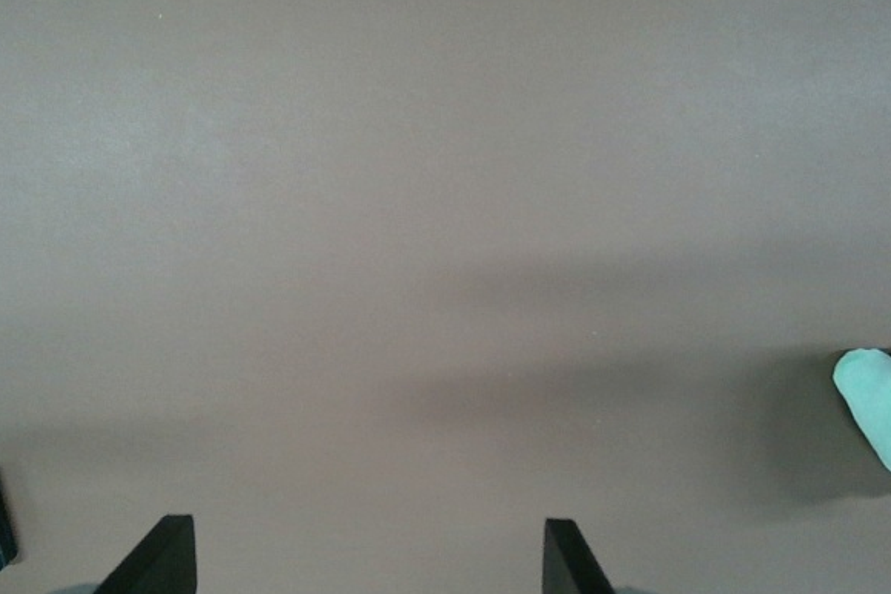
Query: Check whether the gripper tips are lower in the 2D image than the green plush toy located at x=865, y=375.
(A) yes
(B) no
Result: A
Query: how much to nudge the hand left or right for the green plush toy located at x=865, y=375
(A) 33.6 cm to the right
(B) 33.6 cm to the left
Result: A
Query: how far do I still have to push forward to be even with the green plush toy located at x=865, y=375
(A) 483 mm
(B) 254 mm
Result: B
